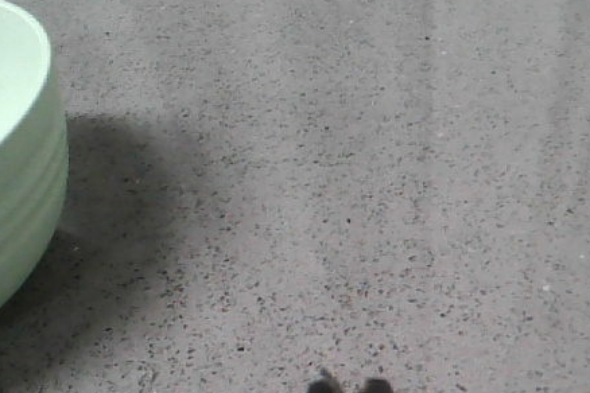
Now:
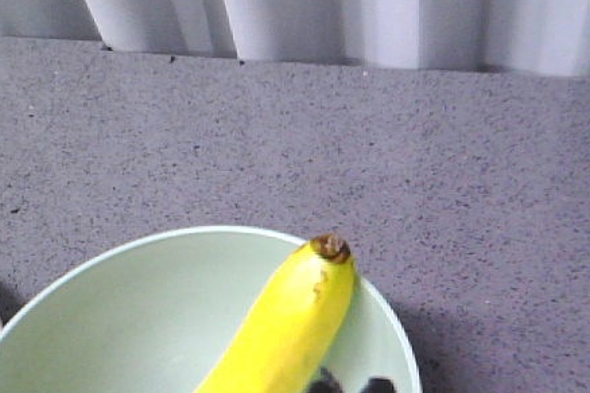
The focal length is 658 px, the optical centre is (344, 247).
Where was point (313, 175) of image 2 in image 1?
hidden
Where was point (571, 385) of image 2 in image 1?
[276, 129]
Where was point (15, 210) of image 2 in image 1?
out of view
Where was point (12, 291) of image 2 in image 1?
out of view
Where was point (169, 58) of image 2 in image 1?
out of view
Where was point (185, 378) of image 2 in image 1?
out of view
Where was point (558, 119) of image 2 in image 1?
out of view
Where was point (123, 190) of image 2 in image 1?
out of view
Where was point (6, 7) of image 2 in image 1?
out of view
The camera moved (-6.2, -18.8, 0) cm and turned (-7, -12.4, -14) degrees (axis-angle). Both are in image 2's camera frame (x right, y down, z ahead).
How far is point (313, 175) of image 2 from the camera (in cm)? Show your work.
In image 1: hidden, so can't triangulate
Depth by eye ≈ 48.1 cm
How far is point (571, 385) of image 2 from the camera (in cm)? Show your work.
In image 1: (276, 129)
Lens distortion: small
With the camera's turn undone = (276, 129) rotated by (7, 12.4, 14) degrees = (460, 47)
Shift in y = 47 - 385 = -338 px
Pixels from centre = 47 - 247 = -200 px
Depth = (focal length · move down - pixels from centre · move ahead) / shift = (658 · (-18.8) - (-200) · 0) / (-338) = (-12370.4 - 0) / (-338) = -12370.4 / (-338) = 36.6 cm
